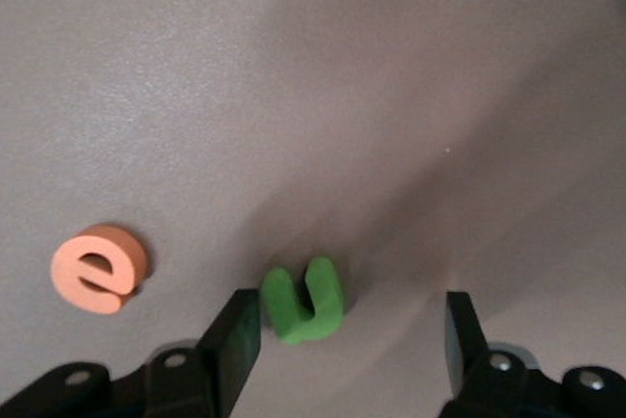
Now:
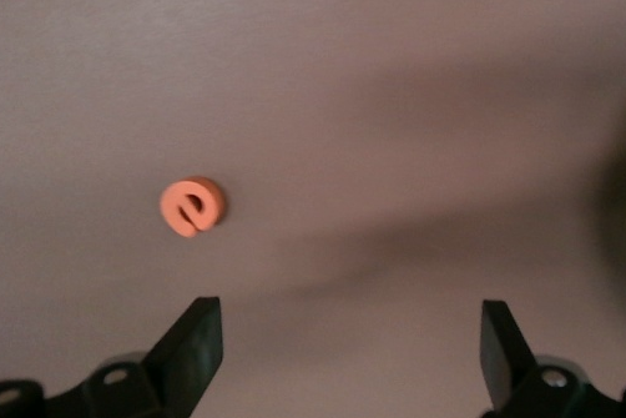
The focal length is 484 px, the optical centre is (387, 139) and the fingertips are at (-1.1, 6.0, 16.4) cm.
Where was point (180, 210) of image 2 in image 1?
[82, 279]
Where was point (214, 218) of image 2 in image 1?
[135, 273]
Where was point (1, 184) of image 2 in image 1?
out of view
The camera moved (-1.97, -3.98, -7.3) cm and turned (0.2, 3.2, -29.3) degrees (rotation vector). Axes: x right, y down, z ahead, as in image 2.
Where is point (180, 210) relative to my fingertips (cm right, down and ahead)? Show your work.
Same point in image 1: (82, 279)
Lens distortion: small
Corrected for the turn = (82, 279) rotated by (-0.2, -3.2, 29.3) degrees = (12, 105)
Shift in x = 12 - 180 = -168 px
Pixels from centre = 12 - 387 = -375 px
Depth = (focal length * move right - pixels from centre * move ahead) / shift = (484 * (-1.97) - (-375) * (-7.3)) / (-168) = (-953.48 - 2737.5) / (-168) = -3690.98 / (-168) = 22.0 cm
Right of the camera = (x - centre x) * depth / focal length = (180 - 387) * 22.0 / 484 = -9.4 cm
Down from the camera = (y - centre y) * depth / focal length = (210 - 139) * 22.0 / 484 = 3.2 cm
From the fingertips = (right, down, depth) - fingertips = (-9.4, 3.2, 22.0) - (-1.1, 6.0, 16.4) = (-8.3, -2.8, 5.6) cm
Between the fingers? no
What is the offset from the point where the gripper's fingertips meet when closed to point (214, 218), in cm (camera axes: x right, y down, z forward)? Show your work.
Same point in image 1: (135, 273)
Lens distortion: small
Corrected for the turn = (135, 273) rotated by (-0.2, -3.2, 29.3) degrees = (65, 127)
Shift in x = 65 - 214 = -149 px
Pixels from centre = 65 - 387 = -322 px
Depth = (focal length * move right - pixels from centre * move ahead) / shift = (484 * (-1.97) - (-322) * (-7.3)) / (-149) = (-953.48 - 2350.6) / (-149) = -3304.08 / (-149) = 22.2 cm
Right of the camera = (x - centre x) * depth / focal length = (214 - 387) * 22.2 / 484 = -7.9 cm
Down from the camera = (y - centre y) * depth / focal length = (218 - 139) * 22.2 / 484 = 3.6 cm
From the fingertips = (right, down, depth) - fingertips = (-7.9, 3.6, 22.2) - (-1.1, 6.0, 16.4) = (-6.8, -2.4, 5.8) cm
Between the fingers? no
